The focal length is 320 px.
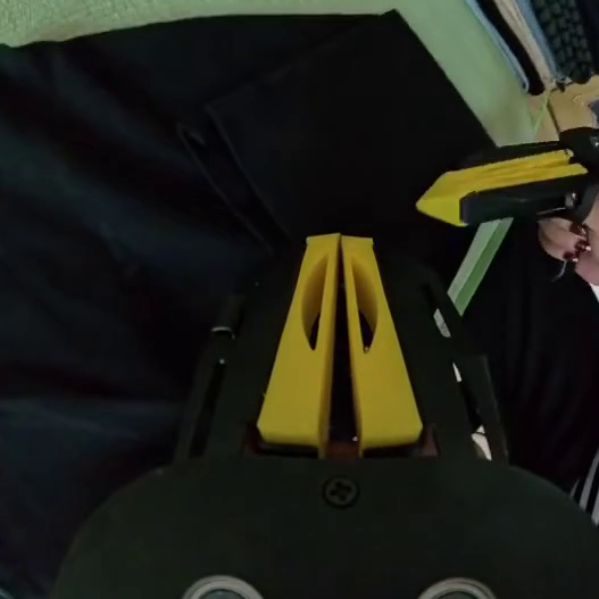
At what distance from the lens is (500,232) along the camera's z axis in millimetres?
340

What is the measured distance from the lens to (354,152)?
0.245 metres

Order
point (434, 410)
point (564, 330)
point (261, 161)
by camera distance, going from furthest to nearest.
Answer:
point (564, 330), point (261, 161), point (434, 410)

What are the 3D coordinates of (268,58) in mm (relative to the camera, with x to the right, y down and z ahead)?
(-30, -188, 210)

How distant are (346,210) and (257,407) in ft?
0.646

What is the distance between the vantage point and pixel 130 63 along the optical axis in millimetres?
157

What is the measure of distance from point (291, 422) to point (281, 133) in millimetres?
207

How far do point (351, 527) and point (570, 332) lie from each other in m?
0.437

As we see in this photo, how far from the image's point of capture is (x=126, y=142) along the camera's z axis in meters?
0.158

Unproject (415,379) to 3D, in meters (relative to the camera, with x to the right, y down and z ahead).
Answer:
(0.027, 0.020, 0.074)

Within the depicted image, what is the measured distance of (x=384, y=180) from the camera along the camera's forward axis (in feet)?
0.848

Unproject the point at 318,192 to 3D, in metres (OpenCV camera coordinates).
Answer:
(0.013, -0.078, 0.230)

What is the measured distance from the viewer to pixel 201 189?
18.6cm

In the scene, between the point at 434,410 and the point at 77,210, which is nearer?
the point at 434,410

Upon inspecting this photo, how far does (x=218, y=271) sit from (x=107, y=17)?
20.1 centimetres

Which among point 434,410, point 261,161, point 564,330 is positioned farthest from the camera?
point 564,330

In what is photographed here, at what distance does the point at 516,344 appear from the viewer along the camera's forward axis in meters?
0.351

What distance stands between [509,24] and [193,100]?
24.62 inches

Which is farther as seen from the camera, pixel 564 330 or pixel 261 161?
pixel 564 330

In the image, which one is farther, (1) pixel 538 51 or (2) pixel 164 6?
(1) pixel 538 51

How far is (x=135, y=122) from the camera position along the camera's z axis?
15.9cm

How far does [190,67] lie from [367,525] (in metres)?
0.250

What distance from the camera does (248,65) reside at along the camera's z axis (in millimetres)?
202
